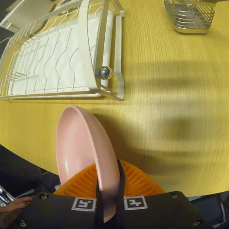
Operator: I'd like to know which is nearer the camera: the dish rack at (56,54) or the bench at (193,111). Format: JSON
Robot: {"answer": "bench"}
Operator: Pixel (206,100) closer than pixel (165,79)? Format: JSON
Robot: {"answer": true}
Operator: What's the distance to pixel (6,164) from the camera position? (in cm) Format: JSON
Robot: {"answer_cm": 80.3}
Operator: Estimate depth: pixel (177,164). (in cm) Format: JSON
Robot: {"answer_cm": 18.4}
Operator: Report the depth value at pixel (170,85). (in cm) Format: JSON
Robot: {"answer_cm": 20.3}
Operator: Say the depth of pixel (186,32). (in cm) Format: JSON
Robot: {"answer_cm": 18.5}
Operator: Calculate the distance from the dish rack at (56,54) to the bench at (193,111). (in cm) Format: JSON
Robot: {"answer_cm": 34.6}
